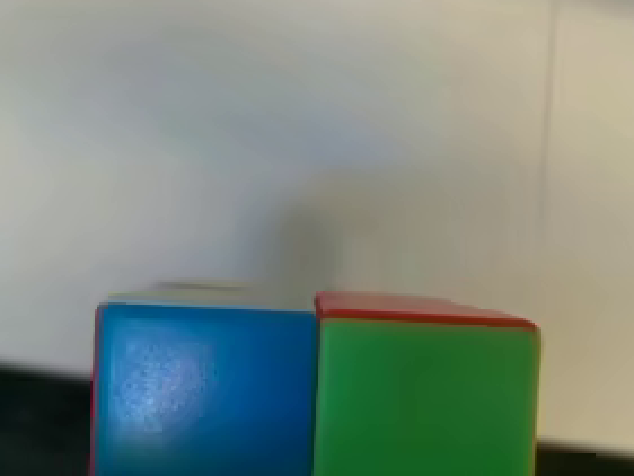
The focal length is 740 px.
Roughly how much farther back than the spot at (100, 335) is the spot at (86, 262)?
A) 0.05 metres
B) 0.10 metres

B

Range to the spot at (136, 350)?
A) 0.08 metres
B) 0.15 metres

A

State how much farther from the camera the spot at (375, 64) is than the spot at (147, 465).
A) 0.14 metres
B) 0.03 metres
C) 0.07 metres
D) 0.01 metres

A

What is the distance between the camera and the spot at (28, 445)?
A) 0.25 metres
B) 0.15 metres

A

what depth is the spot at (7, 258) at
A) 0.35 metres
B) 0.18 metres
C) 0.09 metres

B

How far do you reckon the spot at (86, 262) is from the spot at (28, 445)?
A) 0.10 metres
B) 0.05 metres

A

